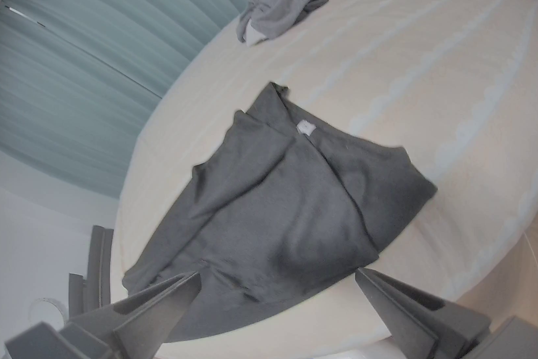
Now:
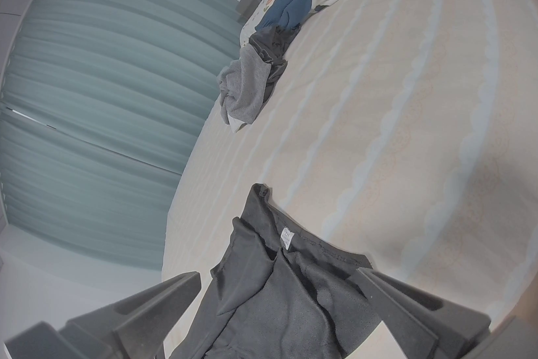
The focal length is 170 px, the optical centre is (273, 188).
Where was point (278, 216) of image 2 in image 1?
[296, 110]
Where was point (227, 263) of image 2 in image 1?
[214, 162]
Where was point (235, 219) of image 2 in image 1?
[238, 112]
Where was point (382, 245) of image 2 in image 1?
[417, 140]
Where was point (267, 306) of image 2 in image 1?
[267, 200]
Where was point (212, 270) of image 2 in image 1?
[194, 167]
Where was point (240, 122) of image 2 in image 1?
[261, 36]
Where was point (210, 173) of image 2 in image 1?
[205, 86]
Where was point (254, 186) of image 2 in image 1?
[271, 83]
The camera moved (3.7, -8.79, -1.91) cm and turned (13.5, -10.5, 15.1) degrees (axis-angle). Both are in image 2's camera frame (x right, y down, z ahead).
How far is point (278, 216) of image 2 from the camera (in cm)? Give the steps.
Match in image 1: (296, 110)
Lens distortion: small
With the camera's turn undone = (296, 110) rotated by (-13.5, 10.5, -15.1) degrees = (310, 146)
Disparity in y = 146 - 216 = -70 px
Pixels from centre = 146 - 188 = -42 px
Depth = (focal length * move down - pixels from centre * move ahead) / disparity = (170 * (-8.79) - (-42) * (-1.91)) / (-70) = (-1494.3 - 80.22) / (-70) = -1574.52 / (-70) = 22.5 cm
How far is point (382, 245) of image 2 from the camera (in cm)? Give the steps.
Match in image 1: (417, 140)
Lens distortion: too large to triangulate
Depth by eye ≈ 11.4 cm
